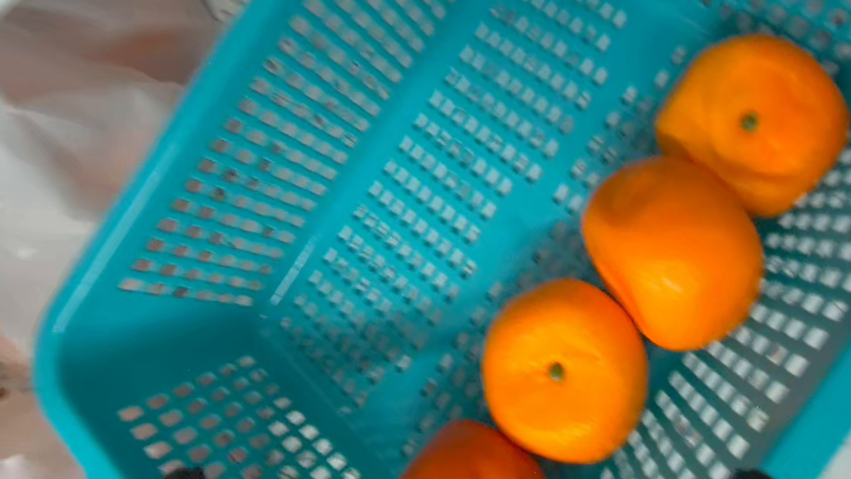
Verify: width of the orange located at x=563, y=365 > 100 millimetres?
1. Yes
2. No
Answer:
2
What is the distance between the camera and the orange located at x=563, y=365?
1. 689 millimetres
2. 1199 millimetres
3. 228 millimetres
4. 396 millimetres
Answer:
3
